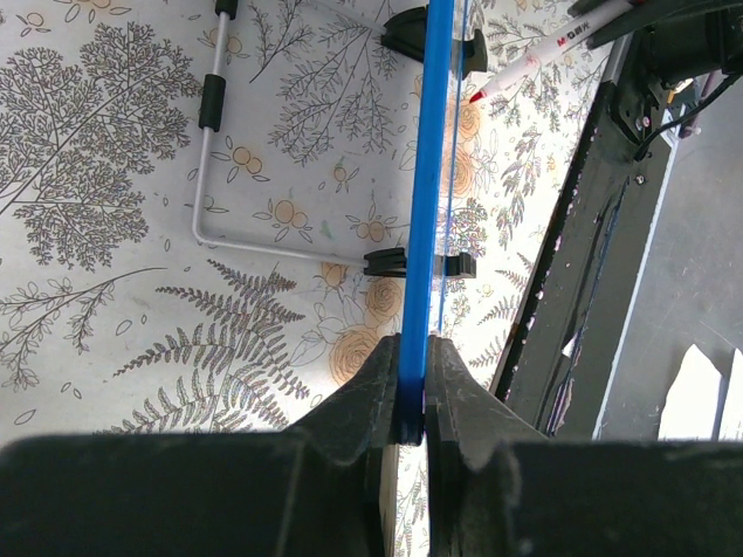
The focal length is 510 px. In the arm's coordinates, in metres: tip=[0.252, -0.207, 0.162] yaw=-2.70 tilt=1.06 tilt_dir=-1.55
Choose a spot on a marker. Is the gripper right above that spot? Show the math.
Marker: pixel (577, 32)
Spot straight below the gripper: (256, 330)
Error right in the picture ≈ 0.091 m
Error up in the picture ≈ 0.133 m
Picture right, in the arm's axes = (cos(yaw), sin(yaw)) = (cos(-2.70), sin(-2.70)) = (-0.904, -0.427)
Picture up, in the arm's axes = (-sin(yaw), cos(yaw)) = (0.427, -0.904)
Move = error right × picture right + error up × picture up = 0.091 × (-0.904, -0.427) + 0.133 × (0.427, -0.904) = (-0.025, -0.159) m
Target = tip + move = (0.252, -0.207) + (-0.025, -0.159) = (0.227, -0.366) m
Distance to move = √((-0.025)² + (-0.159)²) = 0.161 m
Lined up (within 0.02 m)? 0.161 ≥ 0.02, so no
